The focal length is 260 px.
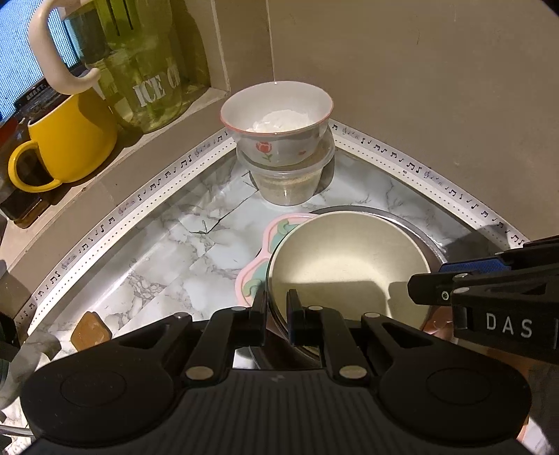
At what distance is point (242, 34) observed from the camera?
23.9 centimetres

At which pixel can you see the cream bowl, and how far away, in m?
[346,266], 0.202 m

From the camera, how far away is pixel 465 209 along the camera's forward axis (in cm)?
23.6

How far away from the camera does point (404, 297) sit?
0.570ft

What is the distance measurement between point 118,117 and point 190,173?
0.113 m

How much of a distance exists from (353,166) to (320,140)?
8.1 cm

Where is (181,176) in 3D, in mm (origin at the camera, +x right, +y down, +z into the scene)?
(-114, -66, 296)

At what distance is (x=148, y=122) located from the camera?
238mm

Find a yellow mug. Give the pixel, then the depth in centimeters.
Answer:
(66, 140), 17.1 centimeters

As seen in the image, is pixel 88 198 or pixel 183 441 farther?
pixel 88 198

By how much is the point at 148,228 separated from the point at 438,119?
1.123 feet

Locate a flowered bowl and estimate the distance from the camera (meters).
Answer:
[276, 121], 0.295 meters

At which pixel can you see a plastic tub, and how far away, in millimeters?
(292, 184), 295 millimeters

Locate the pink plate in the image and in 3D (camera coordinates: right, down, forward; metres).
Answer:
(251, 278), at (-0.018, 0.034, 0.191)

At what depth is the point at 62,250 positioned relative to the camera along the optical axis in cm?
21.4

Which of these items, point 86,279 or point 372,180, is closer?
point 86,279

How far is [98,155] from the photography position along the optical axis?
209 millimetres

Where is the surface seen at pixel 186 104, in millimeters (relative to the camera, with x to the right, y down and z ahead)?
(-107, -152, 273)

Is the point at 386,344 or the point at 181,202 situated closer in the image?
the point at 386,344

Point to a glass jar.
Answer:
[147,70]

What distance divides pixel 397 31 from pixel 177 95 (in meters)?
0.236

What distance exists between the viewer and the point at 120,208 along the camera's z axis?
0.256 metres

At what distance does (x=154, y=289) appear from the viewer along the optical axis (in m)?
0.277
